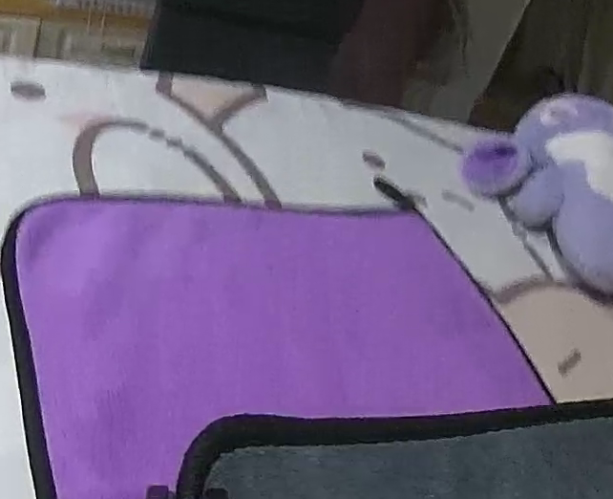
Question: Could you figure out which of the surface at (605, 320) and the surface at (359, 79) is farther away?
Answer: The surface at (359, 79)

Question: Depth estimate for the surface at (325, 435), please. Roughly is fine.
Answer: 192 millimeters

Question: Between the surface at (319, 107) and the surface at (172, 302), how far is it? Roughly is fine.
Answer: 306 millimeters

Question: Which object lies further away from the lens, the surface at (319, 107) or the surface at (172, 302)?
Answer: The surface at (319, 107)

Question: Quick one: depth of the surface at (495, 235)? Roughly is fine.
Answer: 537 millimeters

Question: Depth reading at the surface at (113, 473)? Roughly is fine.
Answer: 248 millimeters

